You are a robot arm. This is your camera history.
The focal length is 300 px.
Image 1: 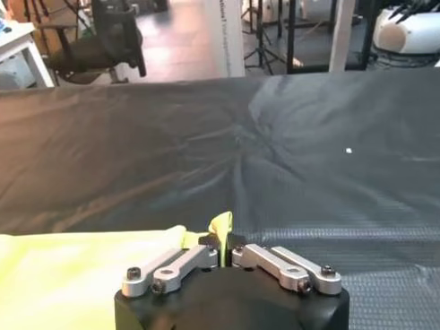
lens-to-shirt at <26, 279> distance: 8.5 in.
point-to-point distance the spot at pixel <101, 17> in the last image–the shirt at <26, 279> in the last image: 70.2 in.
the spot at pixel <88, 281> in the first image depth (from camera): 8.3 in.
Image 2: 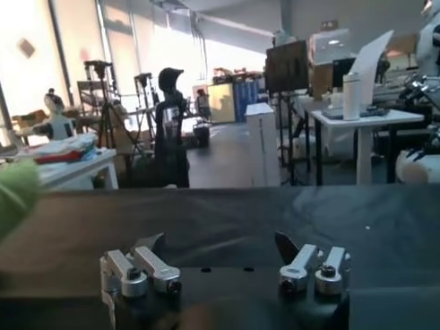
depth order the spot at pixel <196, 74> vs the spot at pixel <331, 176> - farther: The spot at pixel <196, 74>.
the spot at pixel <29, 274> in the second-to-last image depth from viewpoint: 8.6 in.
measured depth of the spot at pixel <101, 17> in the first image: 65.0 in.
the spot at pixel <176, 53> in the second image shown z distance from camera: 266.1 in.
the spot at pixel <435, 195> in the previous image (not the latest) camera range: 9.6 in.
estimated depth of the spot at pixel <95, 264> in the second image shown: 15.9 in.
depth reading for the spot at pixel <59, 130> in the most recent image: 116.6 in.
